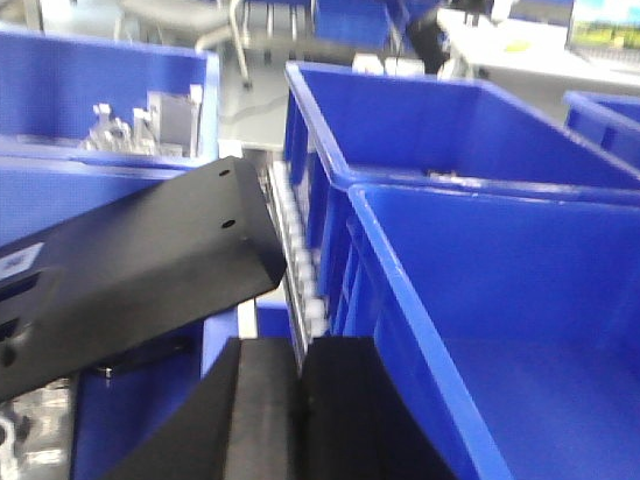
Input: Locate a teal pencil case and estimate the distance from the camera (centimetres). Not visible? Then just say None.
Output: None
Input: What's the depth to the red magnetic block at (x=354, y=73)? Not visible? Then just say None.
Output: None
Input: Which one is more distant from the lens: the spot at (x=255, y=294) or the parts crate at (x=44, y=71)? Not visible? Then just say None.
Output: The parts crate at (x=44, y=71).
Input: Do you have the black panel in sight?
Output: Yes.
